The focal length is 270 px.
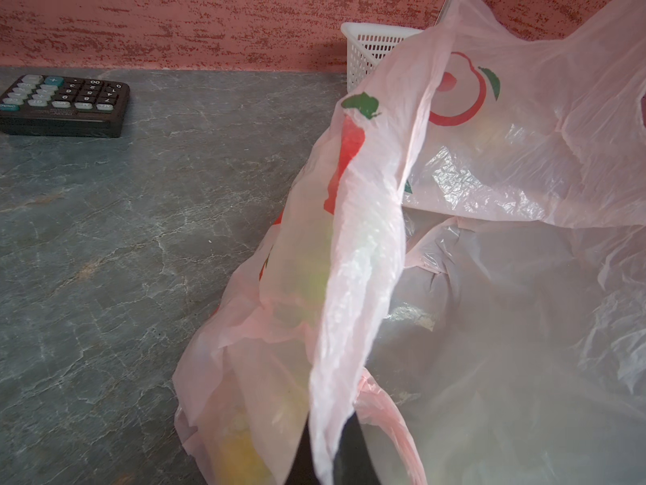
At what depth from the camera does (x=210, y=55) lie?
0.509m

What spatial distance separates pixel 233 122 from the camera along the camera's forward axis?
436 mm

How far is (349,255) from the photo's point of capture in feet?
0.268

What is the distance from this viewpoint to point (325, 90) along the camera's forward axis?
1.836 feet

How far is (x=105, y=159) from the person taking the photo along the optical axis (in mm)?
338

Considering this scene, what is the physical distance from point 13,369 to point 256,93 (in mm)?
455

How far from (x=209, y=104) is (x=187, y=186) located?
0.580 ft

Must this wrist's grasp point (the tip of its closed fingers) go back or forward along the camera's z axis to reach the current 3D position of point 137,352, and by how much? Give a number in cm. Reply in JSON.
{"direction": "forward", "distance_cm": 14.2}

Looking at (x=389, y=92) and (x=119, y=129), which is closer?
(x=389, y=92)

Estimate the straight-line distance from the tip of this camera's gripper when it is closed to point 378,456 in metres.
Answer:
0.162

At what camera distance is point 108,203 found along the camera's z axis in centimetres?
30.8

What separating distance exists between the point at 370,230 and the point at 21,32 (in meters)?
0.597

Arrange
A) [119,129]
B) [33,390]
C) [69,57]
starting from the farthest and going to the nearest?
[69,57] > [119,129] > [33,390]

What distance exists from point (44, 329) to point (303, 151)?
13.64 inches

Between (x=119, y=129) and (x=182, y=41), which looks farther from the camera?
(x=182, y=41)

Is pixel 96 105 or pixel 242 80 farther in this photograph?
pixel 242 80

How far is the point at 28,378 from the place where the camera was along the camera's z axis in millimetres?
212

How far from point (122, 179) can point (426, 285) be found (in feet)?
1.226

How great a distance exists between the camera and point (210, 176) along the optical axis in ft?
1.191

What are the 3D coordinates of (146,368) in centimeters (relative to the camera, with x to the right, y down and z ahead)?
(-14.6, 9.7, 23.1)

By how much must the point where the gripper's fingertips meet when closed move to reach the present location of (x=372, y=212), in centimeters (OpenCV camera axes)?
(1.4, -5.9, -0.6)

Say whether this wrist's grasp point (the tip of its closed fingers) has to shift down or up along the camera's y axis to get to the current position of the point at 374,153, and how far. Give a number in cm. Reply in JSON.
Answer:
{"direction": "up", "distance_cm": 8.1}

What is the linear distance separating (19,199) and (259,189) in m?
0.240

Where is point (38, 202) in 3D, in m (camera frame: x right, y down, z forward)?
(-0.293, -0.039, 0.290)

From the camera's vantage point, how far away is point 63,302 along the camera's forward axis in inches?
9.65

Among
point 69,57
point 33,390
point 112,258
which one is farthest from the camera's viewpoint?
point 69,57

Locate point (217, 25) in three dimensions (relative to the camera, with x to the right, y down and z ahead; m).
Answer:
(-0.183, -0.354, 0.479)
